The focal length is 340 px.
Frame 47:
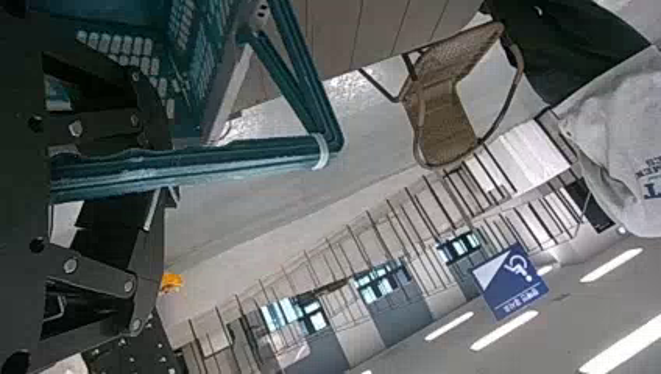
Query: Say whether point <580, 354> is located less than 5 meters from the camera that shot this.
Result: Yes.
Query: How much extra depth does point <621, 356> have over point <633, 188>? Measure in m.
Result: 1.46
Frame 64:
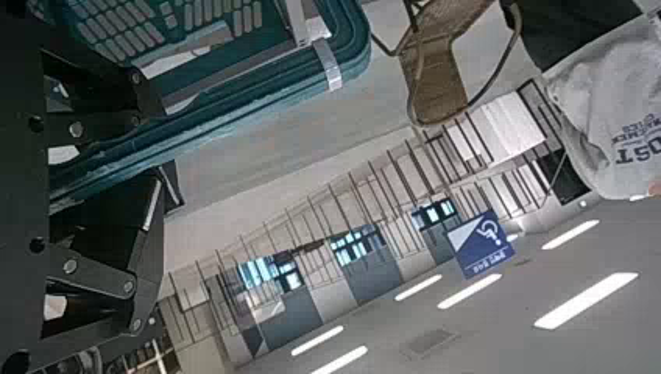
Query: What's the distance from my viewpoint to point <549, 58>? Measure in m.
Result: 1.46
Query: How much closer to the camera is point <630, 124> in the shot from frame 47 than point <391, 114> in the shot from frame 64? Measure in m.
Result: 2.14
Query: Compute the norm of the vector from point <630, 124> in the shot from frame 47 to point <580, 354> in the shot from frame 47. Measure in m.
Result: 2.78
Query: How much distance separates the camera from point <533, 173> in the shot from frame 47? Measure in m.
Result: 4.43
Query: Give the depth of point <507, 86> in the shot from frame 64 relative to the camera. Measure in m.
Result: 4.53
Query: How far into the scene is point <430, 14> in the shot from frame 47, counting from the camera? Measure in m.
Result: 0.55
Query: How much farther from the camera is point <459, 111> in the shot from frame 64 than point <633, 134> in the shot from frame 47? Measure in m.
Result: 0.43
